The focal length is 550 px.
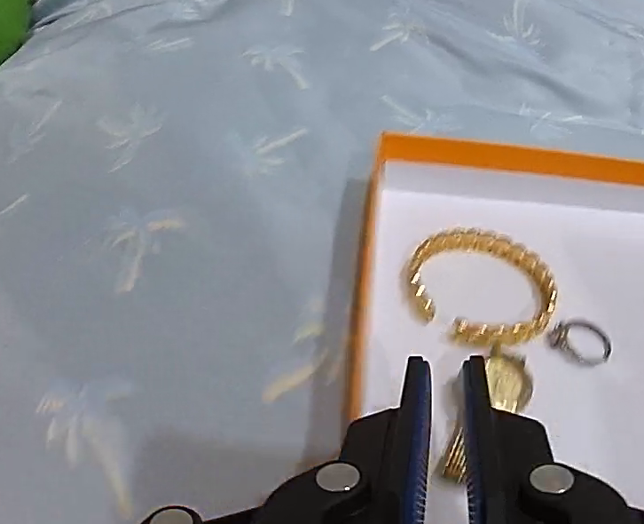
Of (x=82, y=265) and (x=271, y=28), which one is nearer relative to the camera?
(x=82, y=265)

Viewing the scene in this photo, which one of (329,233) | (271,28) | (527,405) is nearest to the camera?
(527,405)

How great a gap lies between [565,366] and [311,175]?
14.7cm

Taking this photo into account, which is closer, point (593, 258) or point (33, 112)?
point (593, 258)

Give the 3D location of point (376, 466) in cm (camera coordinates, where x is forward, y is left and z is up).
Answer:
(8.6, -0.8, -3.4)

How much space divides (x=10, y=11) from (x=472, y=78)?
0.393 meters

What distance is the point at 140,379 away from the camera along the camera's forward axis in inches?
7.09

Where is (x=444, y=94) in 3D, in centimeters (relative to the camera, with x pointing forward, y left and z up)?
(31.8, -7.3, 10.3)

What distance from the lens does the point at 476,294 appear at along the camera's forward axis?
0.206 meters

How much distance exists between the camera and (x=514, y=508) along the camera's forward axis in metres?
0.073

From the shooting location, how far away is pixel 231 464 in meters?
0.159

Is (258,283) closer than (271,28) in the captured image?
Yes

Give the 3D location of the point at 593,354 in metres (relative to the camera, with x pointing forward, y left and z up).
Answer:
(0.183, -0.100, -0.036)

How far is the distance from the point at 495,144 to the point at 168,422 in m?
0.179

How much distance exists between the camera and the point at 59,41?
1.158 ft

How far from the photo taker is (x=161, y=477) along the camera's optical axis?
0.506ft

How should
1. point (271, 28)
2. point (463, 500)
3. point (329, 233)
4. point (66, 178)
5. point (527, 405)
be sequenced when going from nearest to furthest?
point (463, 500) < point (527, 405) < point (329, 233) < point (66, 178) < point (271, 28)

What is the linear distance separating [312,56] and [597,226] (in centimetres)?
20.9

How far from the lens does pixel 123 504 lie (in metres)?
0.147

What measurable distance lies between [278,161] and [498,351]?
0.149m

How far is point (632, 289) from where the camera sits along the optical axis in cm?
20.6

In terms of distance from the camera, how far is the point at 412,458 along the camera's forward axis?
8.6 cm

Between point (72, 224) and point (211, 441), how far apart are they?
13.1 centimetres
